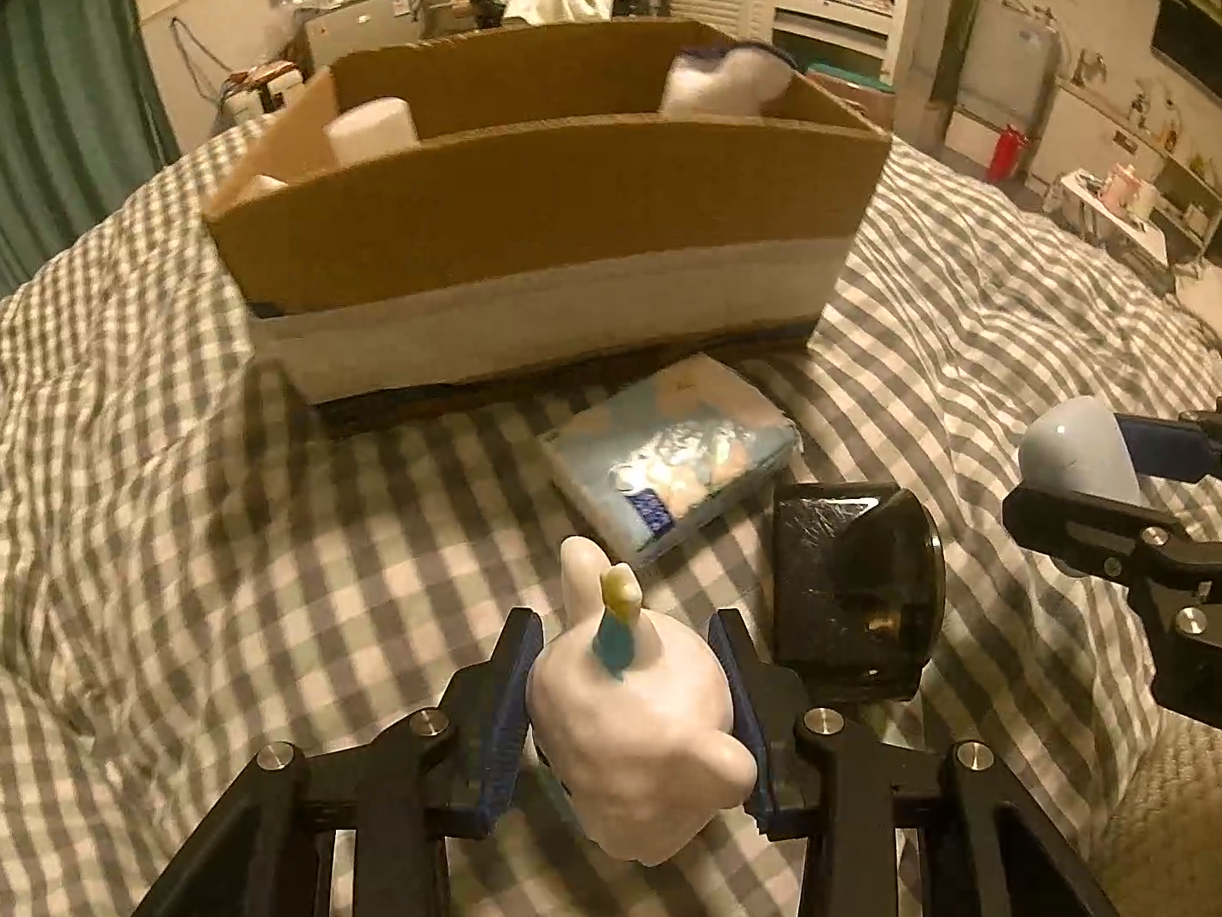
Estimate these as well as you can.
The blue-white tissue pack lies, in relation to the white cylinder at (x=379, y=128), on the right side of it in the image.
the depth move for the white plush toy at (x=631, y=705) to reach the blue-white tissue pack, relative to the camera, is farther
direction to move the white plush toy to reach the white cylinder, left or right: left
depth from camera, the cardboard box at (x=555, y=224) vs the white plush toy: farther
The answer for where the cardboard box at (x=555, y=224) is vertically in the image relative to the blue-white tissue pack is up.
